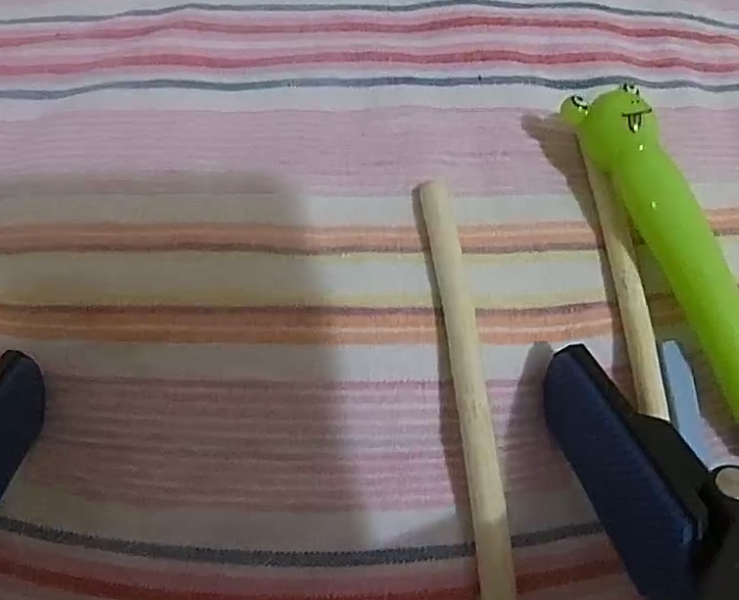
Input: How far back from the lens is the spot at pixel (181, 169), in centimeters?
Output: 12.9 cm
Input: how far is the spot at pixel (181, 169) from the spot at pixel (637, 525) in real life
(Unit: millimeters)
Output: 114 mm
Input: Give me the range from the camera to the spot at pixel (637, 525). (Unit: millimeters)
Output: 79 mm
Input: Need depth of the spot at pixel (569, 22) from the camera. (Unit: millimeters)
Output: 158 mm
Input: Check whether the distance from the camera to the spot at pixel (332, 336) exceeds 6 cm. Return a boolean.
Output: True
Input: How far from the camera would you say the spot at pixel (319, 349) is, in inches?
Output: 4.5 in
